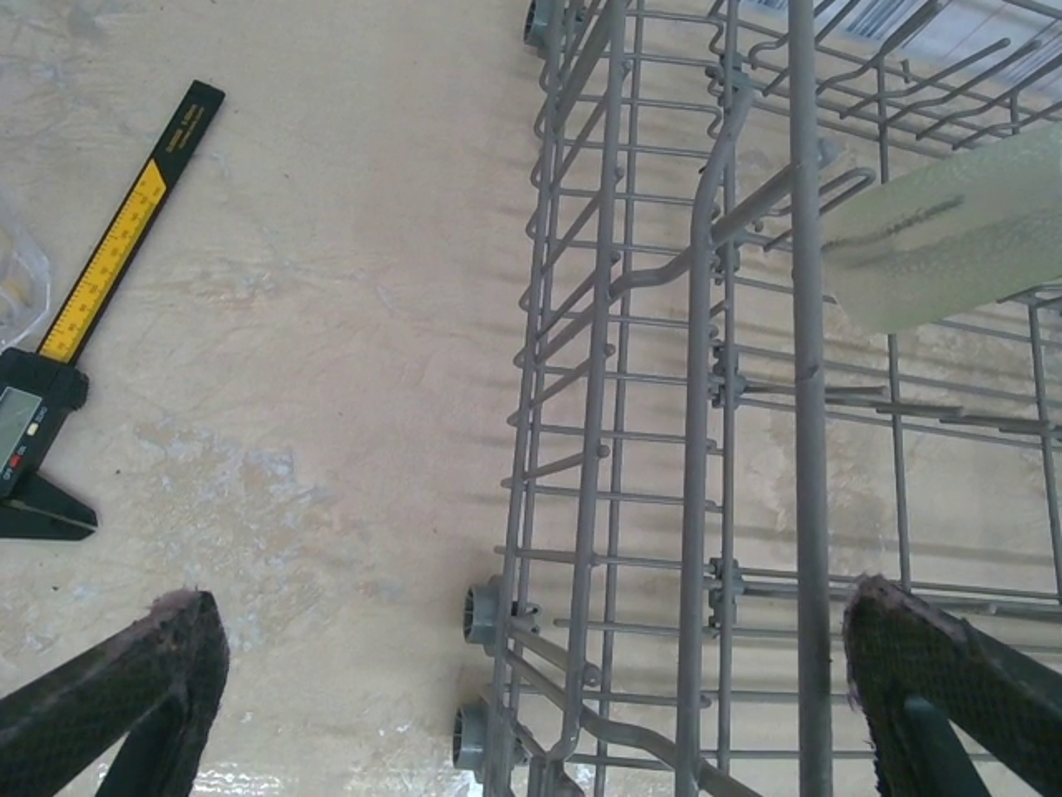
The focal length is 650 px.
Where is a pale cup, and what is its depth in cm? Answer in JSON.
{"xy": [954, 233], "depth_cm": 29.4}
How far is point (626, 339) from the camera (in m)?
0.365
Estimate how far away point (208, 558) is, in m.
0.288
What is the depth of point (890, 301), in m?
0.336
